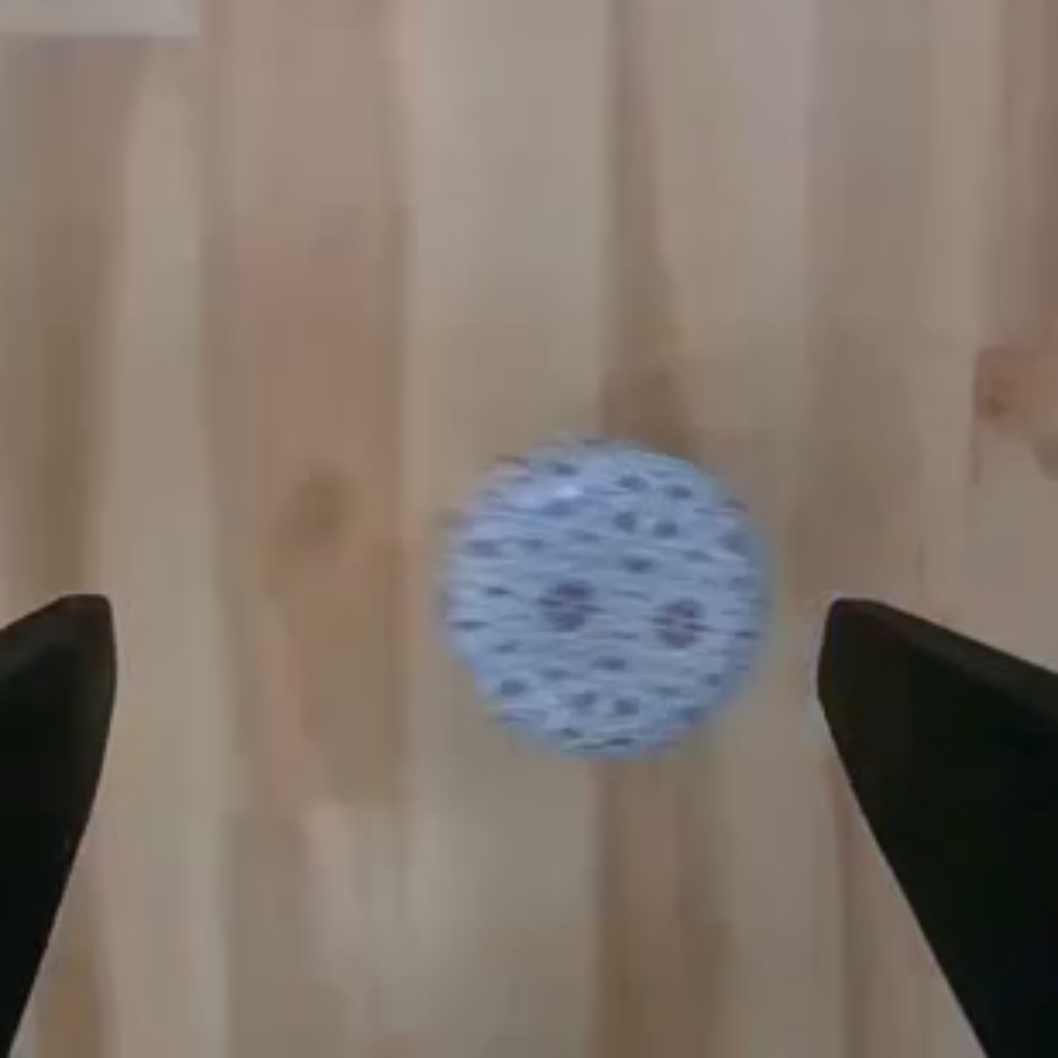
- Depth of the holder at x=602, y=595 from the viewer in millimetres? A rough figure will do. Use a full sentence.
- From the viewpoint of this photo, the holder at x=602, y=595 is 219 mm away.
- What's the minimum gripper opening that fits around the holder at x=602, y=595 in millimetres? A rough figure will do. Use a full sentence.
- To grasp the holder at x=602, y=595, the gripper must open about 65 mm.
